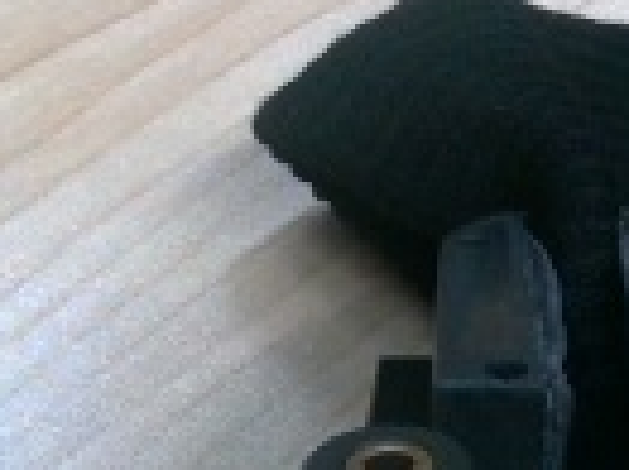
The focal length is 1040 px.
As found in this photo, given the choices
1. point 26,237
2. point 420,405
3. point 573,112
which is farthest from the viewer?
point 26,237

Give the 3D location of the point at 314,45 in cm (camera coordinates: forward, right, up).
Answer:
(14.6, 0.1, 2.6)

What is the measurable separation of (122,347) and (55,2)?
52 millimetres

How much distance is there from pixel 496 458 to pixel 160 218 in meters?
0.066

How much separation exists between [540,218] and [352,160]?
0.068ft

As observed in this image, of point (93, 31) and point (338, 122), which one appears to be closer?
point (338, 122)

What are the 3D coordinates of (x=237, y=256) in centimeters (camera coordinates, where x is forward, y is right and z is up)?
(12.8, -0.9, -0.3)

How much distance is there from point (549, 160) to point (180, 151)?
5.4cm

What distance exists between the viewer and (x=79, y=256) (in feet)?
0.416

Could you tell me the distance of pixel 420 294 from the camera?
12.2cm

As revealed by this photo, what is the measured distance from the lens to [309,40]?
0.146 m

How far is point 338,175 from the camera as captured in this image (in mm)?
108

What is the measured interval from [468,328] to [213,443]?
0.043 metres

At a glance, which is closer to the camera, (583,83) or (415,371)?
(415,371)

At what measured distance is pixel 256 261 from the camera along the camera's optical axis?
0.419 feet

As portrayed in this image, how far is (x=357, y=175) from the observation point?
0.351 ft

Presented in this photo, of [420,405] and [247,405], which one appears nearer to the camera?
[420,405]

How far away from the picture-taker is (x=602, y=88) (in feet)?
0.413

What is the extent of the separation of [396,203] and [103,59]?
0.055 m

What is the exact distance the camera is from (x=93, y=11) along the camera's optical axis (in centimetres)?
14.6

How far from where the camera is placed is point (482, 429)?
0.076 m

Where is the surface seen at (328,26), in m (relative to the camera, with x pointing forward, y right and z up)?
(0.147, 0.003, 0.029)

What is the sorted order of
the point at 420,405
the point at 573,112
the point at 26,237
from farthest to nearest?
1. the point at 26,237
2. the point at 573,112
3. the point at 420,405
